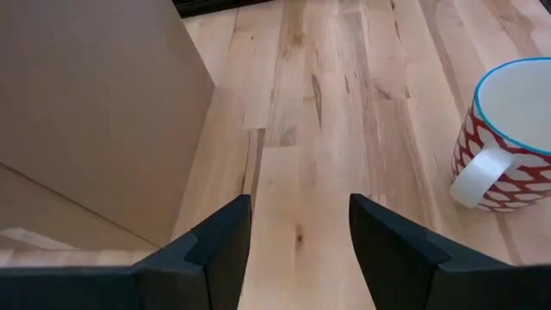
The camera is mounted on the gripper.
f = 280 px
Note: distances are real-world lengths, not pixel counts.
Query: Point (x=264, y=207) to point (x=217, y=253), how far?
Result: 24.0 centimetres
Query: Please compute the straight-line distance between point (x=302, y=43) and point (x=436, y=237).
Result: 42.4 centimetres
Query: Find the distance between point (x=264, y=207) and the camera.
Result: 30.0 centimetres
Query: Say the depth of point (x=436, y=237).
Result: 6.9 centimetres
Query: Give me the range from the camera to point (x=89, y=37).
Result: 19.8 centimetres
Query: distance from point (x=89, y=37) to point (x=110, y=257)?
Result: 22.7 centimetres
Query: Please report the distance between the lens and point (x=302, y=43).
Result: 44.2 centimetres
